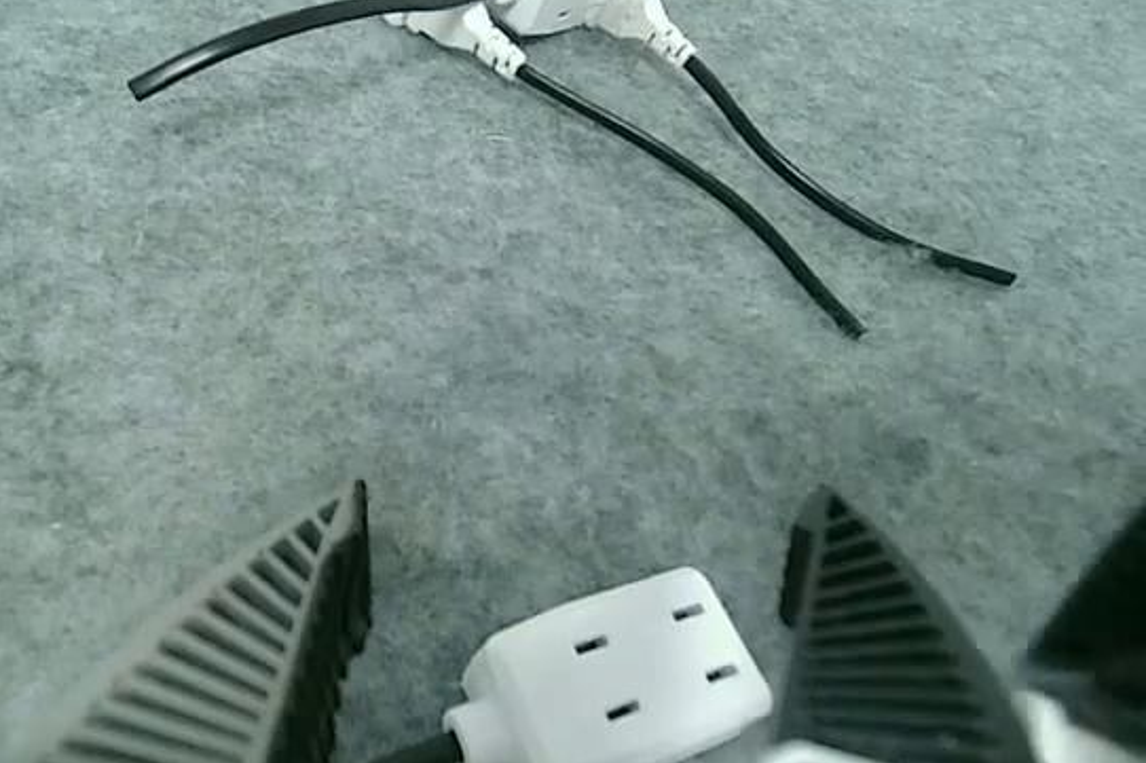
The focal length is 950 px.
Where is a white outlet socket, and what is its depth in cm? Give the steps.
Pixel: (618, 690)
Opposite edges: (460, 748), (739, 636)
Size in the image = √((739 − 460)² + (748 − 636)²) = 301 px
Physical size ≈ 5.6 cm
Depth = focal length × physical size ÷ size in the image = 950 × 5.6 ÷ 301 = 17.7 cm
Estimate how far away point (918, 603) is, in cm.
9.5
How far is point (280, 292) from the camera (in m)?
0.23
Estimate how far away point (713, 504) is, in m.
0.22
